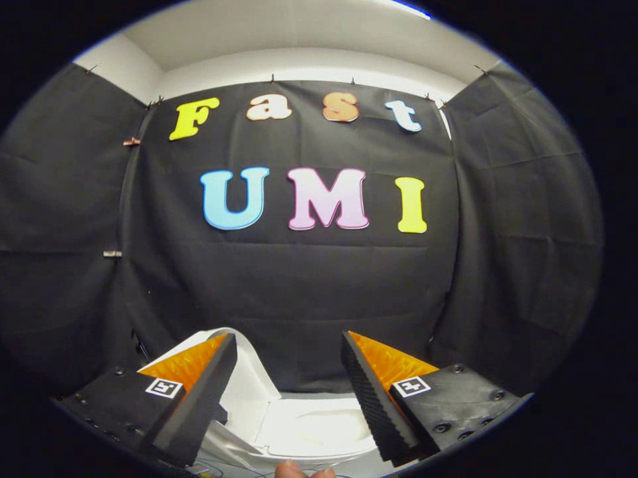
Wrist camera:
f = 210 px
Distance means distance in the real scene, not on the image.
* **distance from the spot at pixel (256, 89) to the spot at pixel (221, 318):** 1.510 metres
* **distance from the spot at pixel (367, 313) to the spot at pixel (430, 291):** 0.365 metres
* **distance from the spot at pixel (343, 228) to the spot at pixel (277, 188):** 0.358 metres
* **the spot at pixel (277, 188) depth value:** 0.928 metres
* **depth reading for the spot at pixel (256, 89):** 0.938 metres
